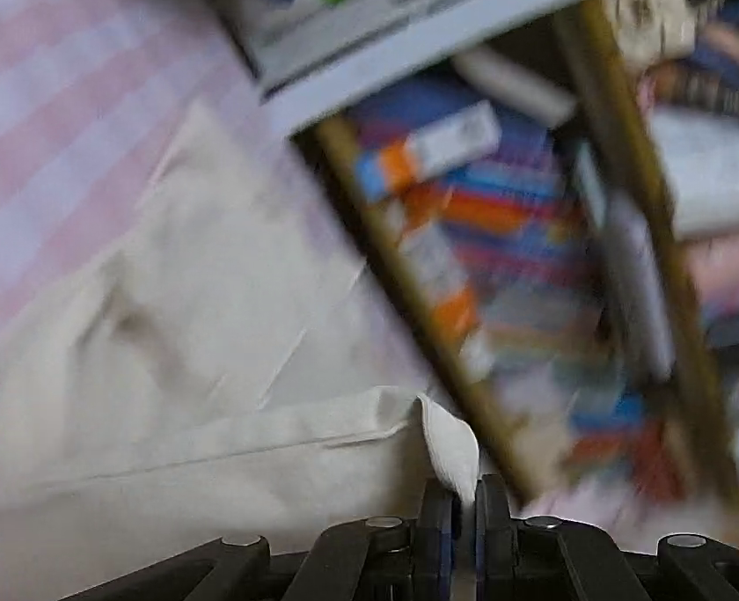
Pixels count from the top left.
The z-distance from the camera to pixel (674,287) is 0.693 m.
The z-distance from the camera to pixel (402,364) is 0.654 m.
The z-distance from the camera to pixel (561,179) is 0.715 m.
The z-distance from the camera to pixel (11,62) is 0.282 m.
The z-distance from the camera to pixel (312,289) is 0.527 m.
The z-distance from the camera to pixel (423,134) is 0.623 m.
